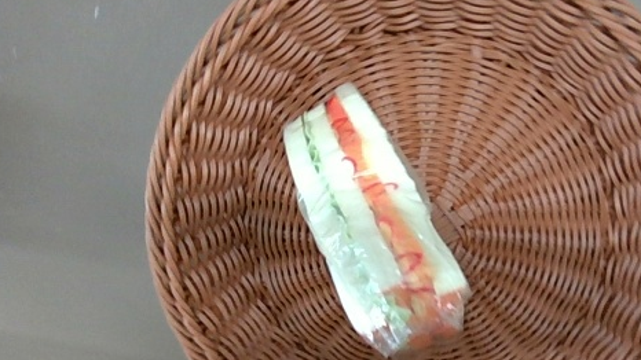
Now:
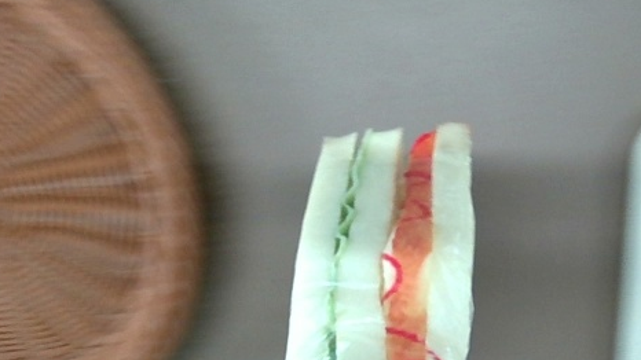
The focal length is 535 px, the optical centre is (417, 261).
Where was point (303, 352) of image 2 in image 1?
moved
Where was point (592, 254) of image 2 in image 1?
out of view
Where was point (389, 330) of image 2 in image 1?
moved
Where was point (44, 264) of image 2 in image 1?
[477, 305]
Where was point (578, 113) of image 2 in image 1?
out of view
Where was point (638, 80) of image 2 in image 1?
out of view
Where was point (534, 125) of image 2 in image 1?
out of view
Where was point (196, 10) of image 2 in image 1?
out of view
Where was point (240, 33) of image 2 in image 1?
out of view
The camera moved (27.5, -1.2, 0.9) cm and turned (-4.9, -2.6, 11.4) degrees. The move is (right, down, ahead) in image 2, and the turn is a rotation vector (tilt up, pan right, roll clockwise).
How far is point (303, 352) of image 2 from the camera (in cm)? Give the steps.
Match in image 1: it moved, so can't triangulate
Depth ~ 12.3 cm
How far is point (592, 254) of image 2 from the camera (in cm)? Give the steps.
Match in image 1: out of view, so can't triangulate
Depth ~ 31.8 cm
